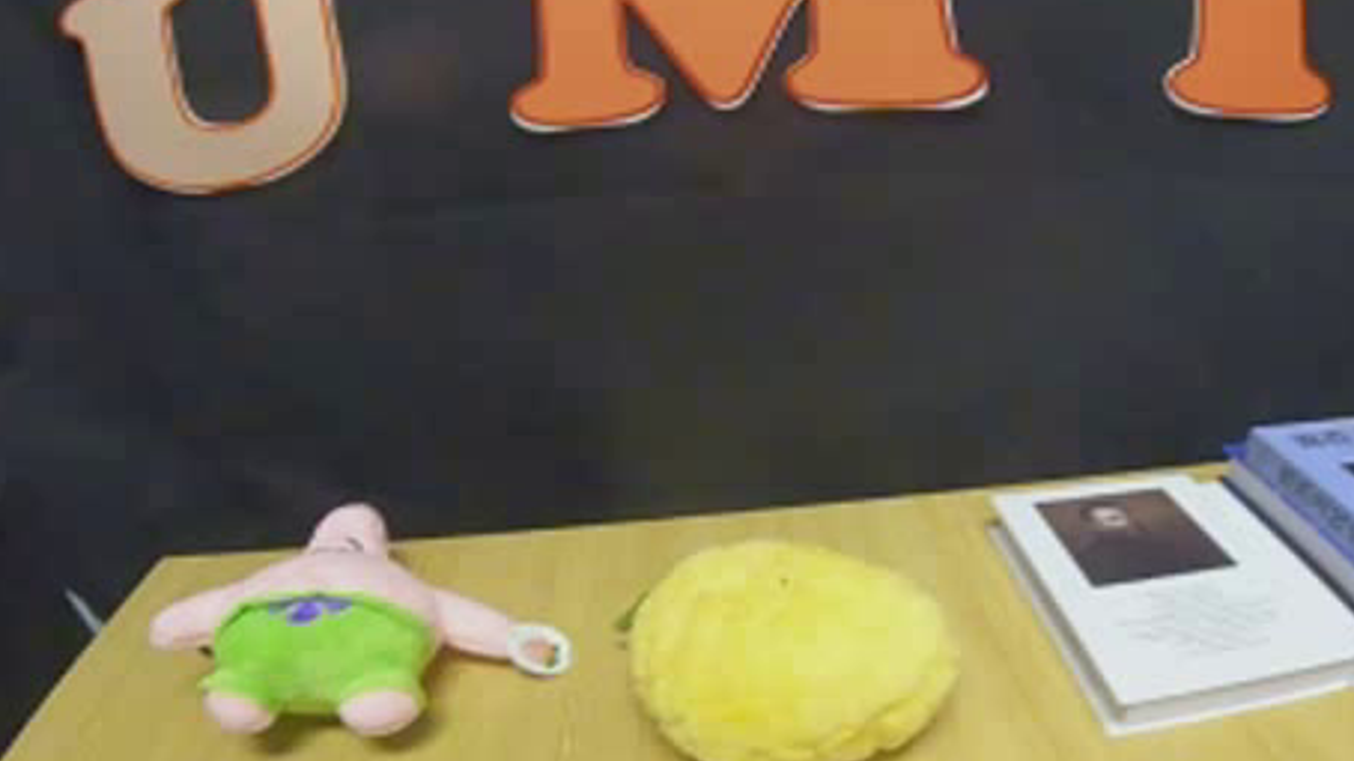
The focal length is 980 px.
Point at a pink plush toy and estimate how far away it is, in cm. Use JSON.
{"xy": [329, 634], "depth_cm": 51.2}
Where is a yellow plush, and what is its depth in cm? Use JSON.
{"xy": [791, 658], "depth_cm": 46.1}
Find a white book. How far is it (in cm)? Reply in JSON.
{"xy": [1203, 628], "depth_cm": 56.0}
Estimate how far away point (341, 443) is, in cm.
84.6
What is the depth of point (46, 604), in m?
0.934
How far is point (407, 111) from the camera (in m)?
0.691
